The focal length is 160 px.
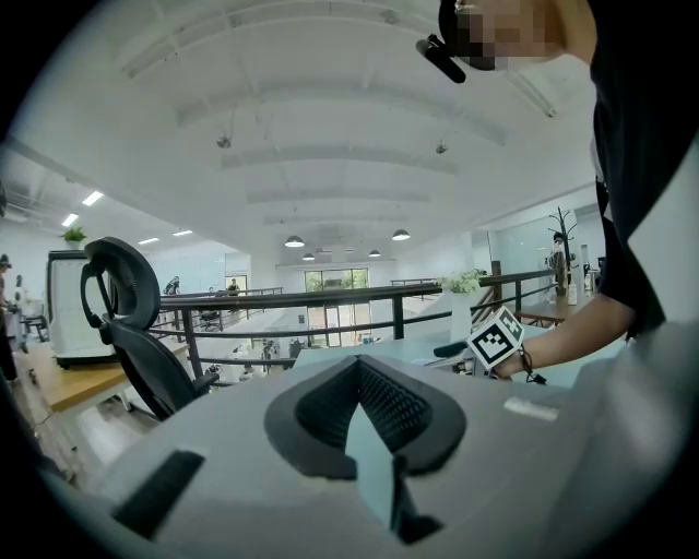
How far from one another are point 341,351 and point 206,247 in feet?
20.983

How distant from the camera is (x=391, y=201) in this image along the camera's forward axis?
4.939 metres

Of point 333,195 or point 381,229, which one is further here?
point 381,229

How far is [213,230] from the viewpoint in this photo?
3.348 meters

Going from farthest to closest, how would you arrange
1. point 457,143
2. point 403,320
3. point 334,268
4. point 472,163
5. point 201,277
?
point 334,268 > point 201,277 > point 472,163 > point 457,143 > point 403,320

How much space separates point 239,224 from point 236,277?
1.948 metres

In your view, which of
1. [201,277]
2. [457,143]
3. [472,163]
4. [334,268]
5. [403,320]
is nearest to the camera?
[403,320]

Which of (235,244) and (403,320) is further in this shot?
(235,244)

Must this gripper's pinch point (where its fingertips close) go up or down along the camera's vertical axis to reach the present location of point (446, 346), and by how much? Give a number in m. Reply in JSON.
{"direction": "down", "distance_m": 0.121}

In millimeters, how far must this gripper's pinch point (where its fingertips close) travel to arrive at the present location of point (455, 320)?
694

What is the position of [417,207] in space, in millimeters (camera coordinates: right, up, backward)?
(2193, 2424, -5393)

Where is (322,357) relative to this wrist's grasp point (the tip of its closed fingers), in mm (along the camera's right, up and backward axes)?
(-151, -301, -559)

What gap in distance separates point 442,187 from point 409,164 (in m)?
1.696

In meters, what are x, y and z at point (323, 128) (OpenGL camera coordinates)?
(-0.576, 2.692, -2.370)

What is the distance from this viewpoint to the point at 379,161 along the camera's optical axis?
3.217 metres

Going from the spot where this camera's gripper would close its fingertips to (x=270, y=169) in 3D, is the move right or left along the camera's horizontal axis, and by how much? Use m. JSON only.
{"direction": "left", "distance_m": 2.010}

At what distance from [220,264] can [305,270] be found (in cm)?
326.7

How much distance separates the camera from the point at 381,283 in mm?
6789

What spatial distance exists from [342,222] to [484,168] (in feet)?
15.038

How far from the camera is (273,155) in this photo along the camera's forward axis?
283.2cm

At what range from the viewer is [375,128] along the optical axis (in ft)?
7.998

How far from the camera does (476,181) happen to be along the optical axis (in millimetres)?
3130

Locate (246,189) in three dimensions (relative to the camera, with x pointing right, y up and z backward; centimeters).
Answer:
(-296.4, 236.6, -369.7)

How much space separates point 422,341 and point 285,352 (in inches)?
308.96

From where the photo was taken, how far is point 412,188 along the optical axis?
446.2cm

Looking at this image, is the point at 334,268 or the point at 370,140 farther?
the point at 334,268

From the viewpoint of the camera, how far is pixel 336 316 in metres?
8.617
